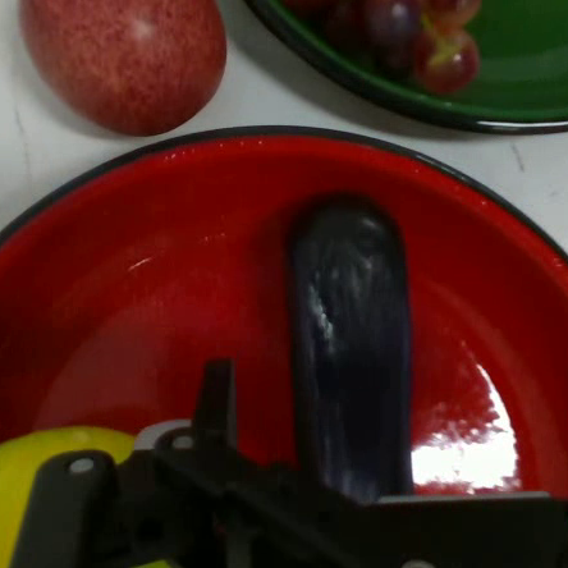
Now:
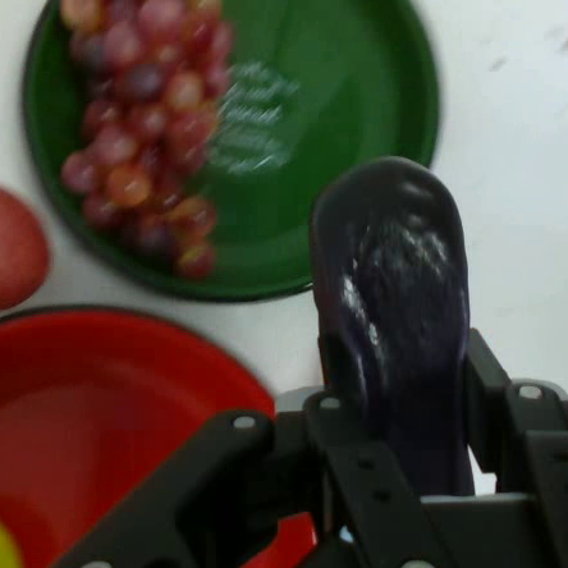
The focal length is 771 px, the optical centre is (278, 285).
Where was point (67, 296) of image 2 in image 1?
[238, 122]
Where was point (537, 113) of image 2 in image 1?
out of view
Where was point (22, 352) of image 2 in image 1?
[182, 201]
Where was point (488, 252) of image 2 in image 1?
out of view
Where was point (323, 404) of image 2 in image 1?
on the gripper
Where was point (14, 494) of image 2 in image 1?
[170, 413]
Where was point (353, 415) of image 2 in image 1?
on the gripper
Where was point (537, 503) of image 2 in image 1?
on the gripper
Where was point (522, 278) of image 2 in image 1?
out of view
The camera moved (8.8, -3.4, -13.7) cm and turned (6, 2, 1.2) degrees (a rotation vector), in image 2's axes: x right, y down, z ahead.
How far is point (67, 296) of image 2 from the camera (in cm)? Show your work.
Match in image 1: (238, 122)
Lens distortion: small
Without the rotation = (238, 122) rotated by (-6, -2, -1.2) degrees = (209, 206)
Shift in x = 209 - 67 = 142 px
Pixels from centre = 209 - 278 = -69 px
Depth = (focal length * move right - pixels from centre * move ahead) / shift = (771 * 8.8 - (-69) * (-13.7)) / 142 = (6784.8 - 945.3) / 142 = 5839.5 / 142 = 41.1 cm
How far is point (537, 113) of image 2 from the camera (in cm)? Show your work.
Match in image 1: out of view, so can't triangulate
Depth by eye ~ 45.5 cm
